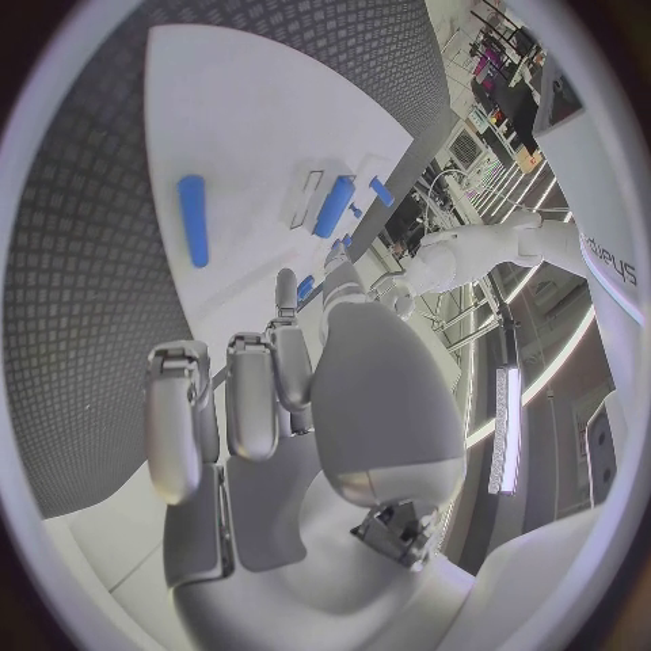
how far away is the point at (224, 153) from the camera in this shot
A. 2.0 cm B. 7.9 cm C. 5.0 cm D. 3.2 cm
B
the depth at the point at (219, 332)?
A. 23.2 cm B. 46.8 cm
A
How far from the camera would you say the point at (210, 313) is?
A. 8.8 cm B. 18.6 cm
B
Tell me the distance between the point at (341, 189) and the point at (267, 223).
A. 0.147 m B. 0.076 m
B
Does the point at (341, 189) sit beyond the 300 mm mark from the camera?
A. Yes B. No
B
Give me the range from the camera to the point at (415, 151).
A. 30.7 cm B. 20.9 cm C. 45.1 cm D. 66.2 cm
A
